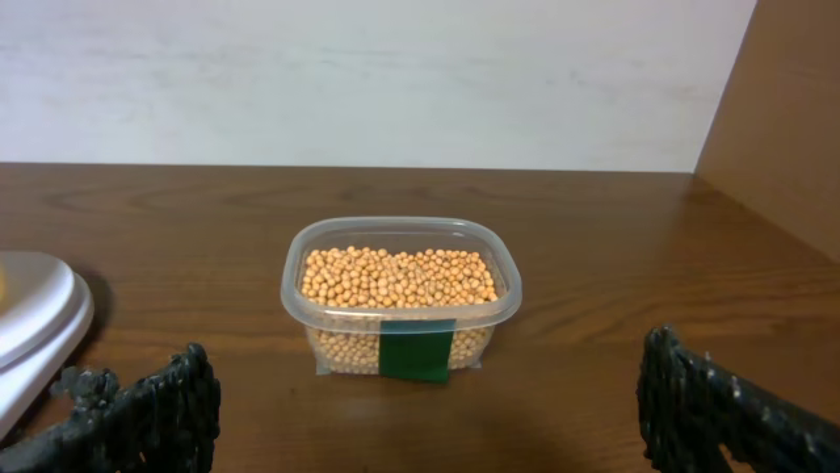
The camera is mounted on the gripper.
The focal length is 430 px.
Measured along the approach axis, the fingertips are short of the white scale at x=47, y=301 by 17.0cm.
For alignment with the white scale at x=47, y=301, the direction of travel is left.
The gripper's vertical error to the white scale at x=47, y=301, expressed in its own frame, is 9.1cm down.
